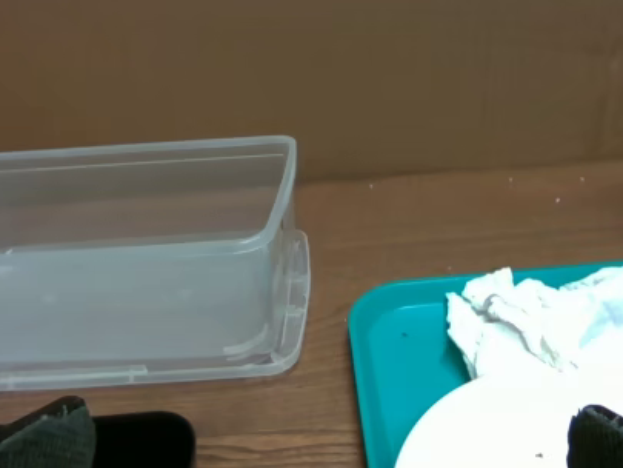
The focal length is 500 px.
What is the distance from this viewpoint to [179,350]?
1.132 feet

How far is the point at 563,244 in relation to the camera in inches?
17.46

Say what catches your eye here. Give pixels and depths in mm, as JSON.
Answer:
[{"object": "plate", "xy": [502, 462], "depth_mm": 246}, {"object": "cardboard wall", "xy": [457, 62], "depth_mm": 549}]

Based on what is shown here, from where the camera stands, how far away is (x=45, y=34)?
549 mm

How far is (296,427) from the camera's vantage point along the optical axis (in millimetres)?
295

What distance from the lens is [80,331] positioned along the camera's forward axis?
0.337 metres

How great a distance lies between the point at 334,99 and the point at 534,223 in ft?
0.844

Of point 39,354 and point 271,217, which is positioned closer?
point 271,217

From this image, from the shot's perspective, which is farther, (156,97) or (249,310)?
(156,97)

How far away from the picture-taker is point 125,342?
0.342m

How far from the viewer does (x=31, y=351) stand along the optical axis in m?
0.350

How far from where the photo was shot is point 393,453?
10.54 inches

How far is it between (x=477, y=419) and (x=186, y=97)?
1.531ft

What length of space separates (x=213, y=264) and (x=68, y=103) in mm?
399

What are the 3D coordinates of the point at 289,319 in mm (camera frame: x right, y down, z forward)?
(-16, 65, 377)

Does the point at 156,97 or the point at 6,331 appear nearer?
the point at 6,331

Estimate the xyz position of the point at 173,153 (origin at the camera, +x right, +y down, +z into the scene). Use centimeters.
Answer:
(-12.1, -7.0, 44.5)

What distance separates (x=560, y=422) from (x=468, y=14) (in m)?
0.426
